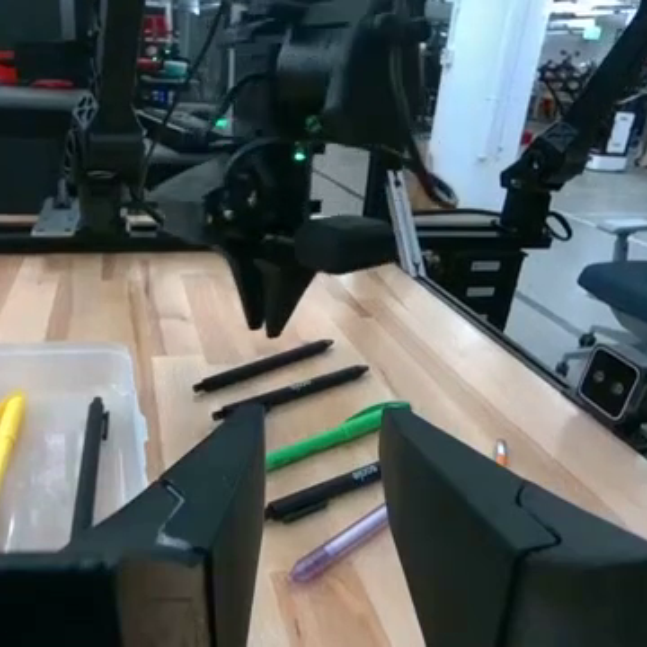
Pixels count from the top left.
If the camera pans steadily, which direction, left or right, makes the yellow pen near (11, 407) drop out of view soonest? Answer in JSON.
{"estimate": "right"}
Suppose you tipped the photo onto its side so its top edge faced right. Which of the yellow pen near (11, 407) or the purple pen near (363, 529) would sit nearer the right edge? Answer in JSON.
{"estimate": "the yellow pen"}
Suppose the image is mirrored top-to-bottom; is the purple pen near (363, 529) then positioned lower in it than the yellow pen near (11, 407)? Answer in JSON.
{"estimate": "no"}
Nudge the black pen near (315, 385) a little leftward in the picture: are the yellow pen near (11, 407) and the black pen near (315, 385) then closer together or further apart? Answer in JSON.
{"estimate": "closer together"}
